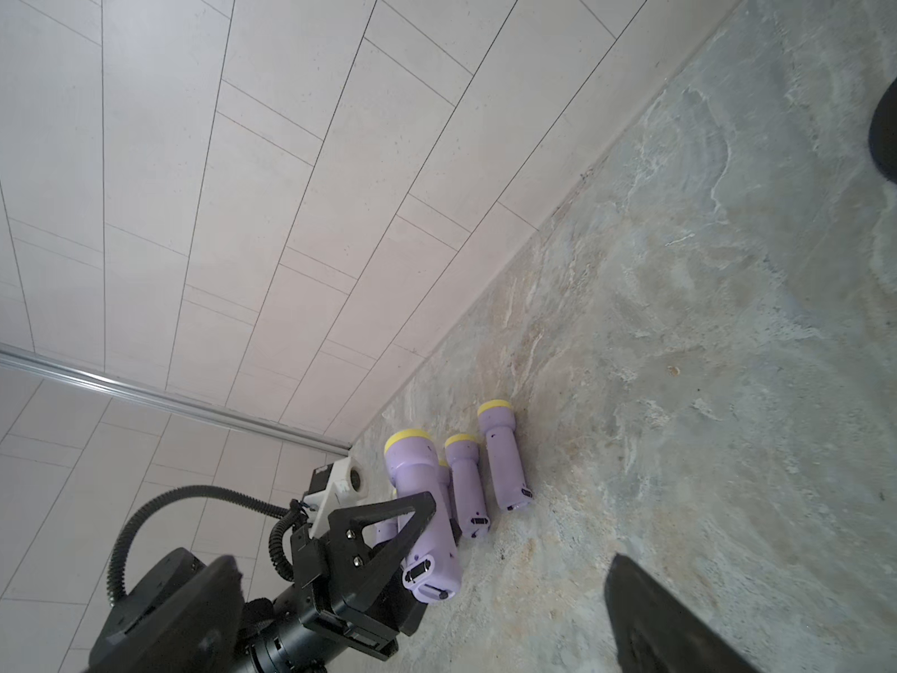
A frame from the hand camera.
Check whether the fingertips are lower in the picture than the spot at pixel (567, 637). no
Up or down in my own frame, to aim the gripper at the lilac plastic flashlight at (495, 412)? down
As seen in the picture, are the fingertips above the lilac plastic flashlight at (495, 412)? no
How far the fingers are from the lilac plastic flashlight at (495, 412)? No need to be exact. 398 mm
